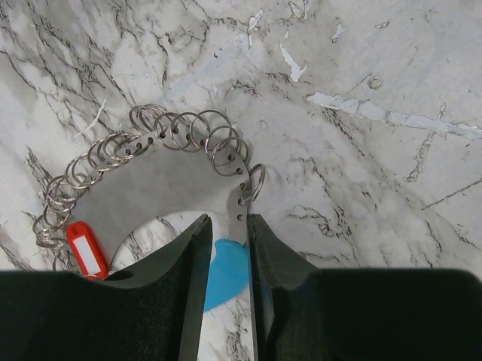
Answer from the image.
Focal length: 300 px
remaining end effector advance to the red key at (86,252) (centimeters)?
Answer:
2.3 cm
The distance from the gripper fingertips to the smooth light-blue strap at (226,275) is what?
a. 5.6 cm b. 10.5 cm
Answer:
a.
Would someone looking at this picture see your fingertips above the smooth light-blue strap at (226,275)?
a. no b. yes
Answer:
b.
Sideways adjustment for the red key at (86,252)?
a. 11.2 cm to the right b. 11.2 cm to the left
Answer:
b.
